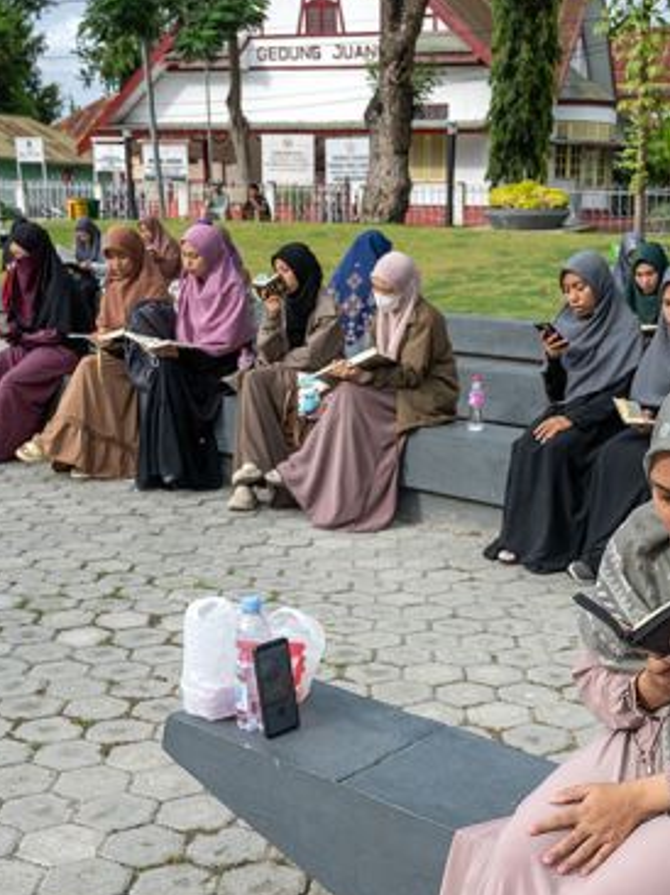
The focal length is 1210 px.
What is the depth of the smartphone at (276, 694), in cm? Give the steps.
Opposite edges: (271, 638), (284, 736)
Real size across the view ≈ 25.4 cm
Size in the image = √((284 − 271)² + (736 − 638)²) = 99 px
Distance from the camera = focal length × real size ÷ size in the image = 1210 × 25.4 ÷ 99 = 310.4 cm
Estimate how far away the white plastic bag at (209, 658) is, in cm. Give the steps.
Opposite edges: (210, 595), (210, 721)
Real size across the view ≈ 33.0 cm
Size in the image = 721 − 595 = 126 px
Distance from the camera = focal length × real size ÷ size in the image = 1210 × 33.0 ÷ 126 = 316.9 cm
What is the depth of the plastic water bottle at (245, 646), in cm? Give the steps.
Opposite edges: (260, 596), (244, 729)
Real size across the view ≈ 34.6 cm
Size in the image = √((260 − 244)² + (729 − 596)²) = 134 px
Distance from the camera = focal length × real size ÷ size in the image = 1210 × 34.6 ÷ 134 = 312.4 cm
